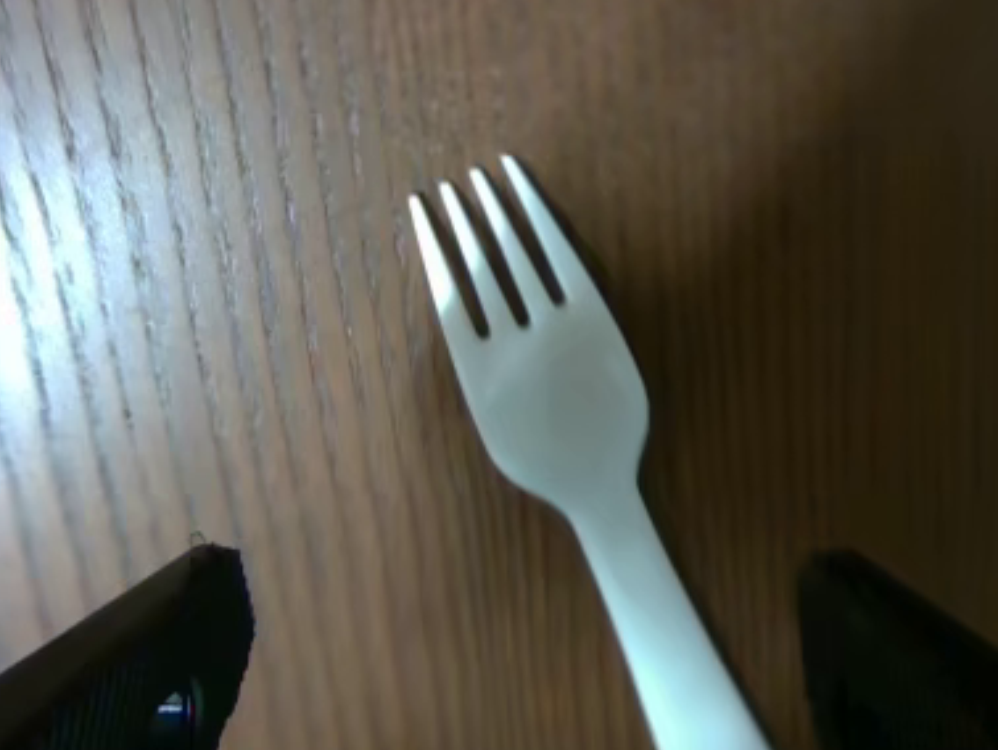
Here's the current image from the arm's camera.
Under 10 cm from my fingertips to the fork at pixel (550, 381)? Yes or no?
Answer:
yes
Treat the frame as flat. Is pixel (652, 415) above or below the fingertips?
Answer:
above
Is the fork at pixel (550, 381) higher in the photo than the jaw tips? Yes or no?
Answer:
yes
